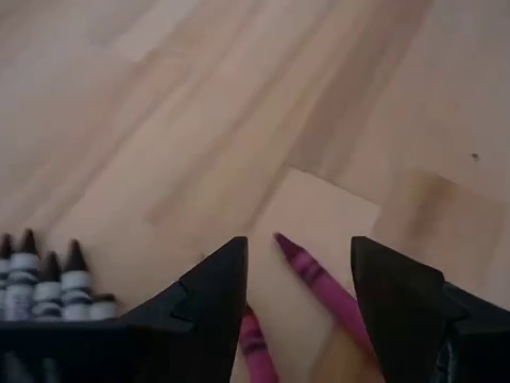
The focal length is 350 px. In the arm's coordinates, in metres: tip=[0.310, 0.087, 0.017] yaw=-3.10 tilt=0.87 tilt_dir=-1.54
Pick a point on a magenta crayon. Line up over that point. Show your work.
Magenta crayon: at (306, 270)
Spot straight below the gripper: (301, 276)
Gap right in the picture: about 0.002 m
Gap up in the picture: about 0.002 m
Picture right, in the arm's axes = (cos(yaw), sin(yaw)) = (cos(-3.10), sin(-3.10)) = (-0.999, -0.042)
Picture up, in the arm's axes = (-sin(yaw), cos(yaw)) = (0.042, -0.999)
Move = gap right * picture right + gap up * picture up = 0.002 * (-0.999, -0.042) + 0.002 * (0.042, -0.999) = (-0.002, -0.002) m
Goal = tip + move = (0.310, 0.087) + (-0.002, -0.002) = (0.308, 0.085) m
Distance to move = sqrt((-0.002)^2 + (-0.002)^2) = 0.003 m
Lined up to begin with (within 0.02 m)? 0.003 < 0.02, so yes
